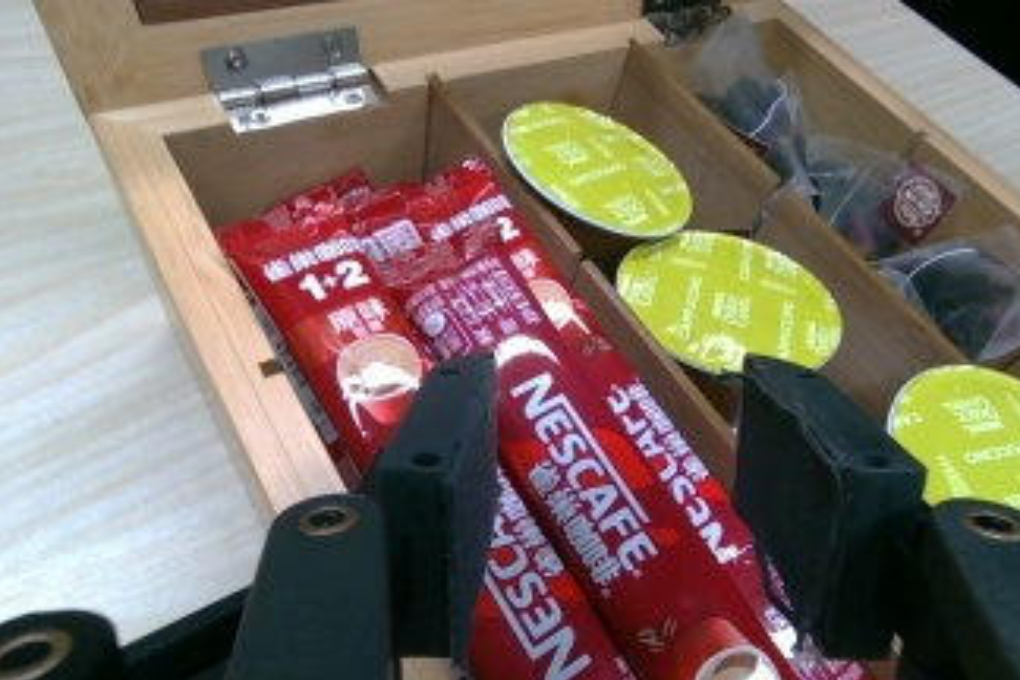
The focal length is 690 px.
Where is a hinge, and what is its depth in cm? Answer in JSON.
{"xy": [288, 80], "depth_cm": 16.9}
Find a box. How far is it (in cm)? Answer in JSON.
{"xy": [464, 58], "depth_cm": 18.8}
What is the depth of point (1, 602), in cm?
15.9
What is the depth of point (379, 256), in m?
0.15
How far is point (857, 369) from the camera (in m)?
0.19
